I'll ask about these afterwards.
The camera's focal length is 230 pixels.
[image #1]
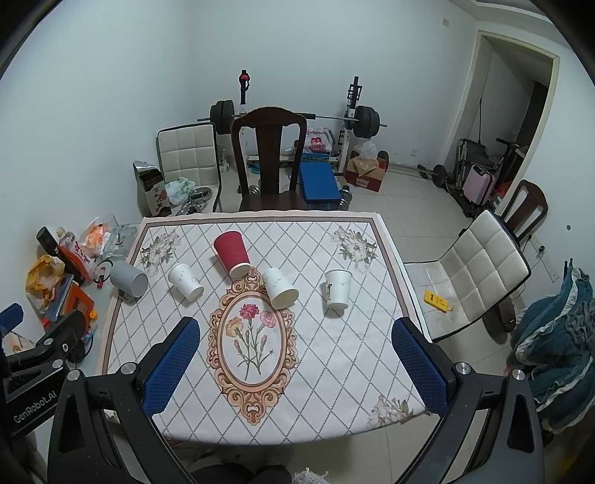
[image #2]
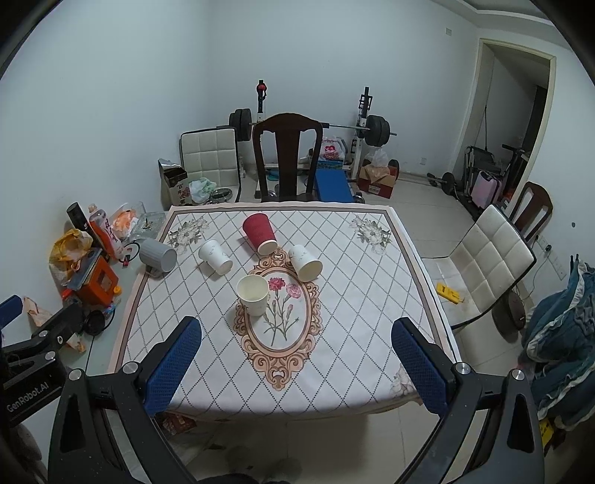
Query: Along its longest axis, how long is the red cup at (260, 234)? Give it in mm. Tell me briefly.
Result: close to 131 mm
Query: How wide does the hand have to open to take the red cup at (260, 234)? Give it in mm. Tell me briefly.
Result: 80 mm wide.
